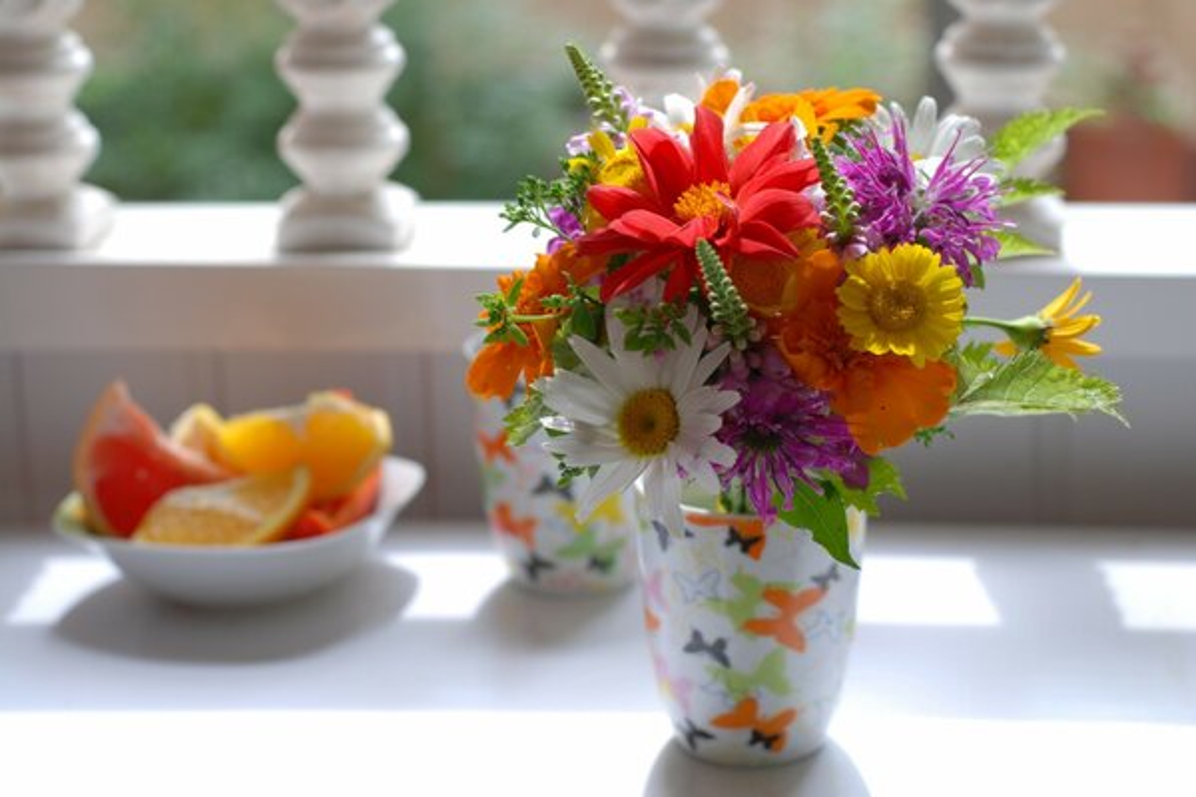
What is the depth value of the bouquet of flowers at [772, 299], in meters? ~1.130 meters
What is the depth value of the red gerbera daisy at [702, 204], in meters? ~1.135 meters
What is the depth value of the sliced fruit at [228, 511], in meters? ~1.410 meters
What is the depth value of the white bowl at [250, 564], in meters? ~1.384 meters
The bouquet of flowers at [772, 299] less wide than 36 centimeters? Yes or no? yes
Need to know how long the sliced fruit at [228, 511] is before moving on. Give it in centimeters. ~8.2 centimeters
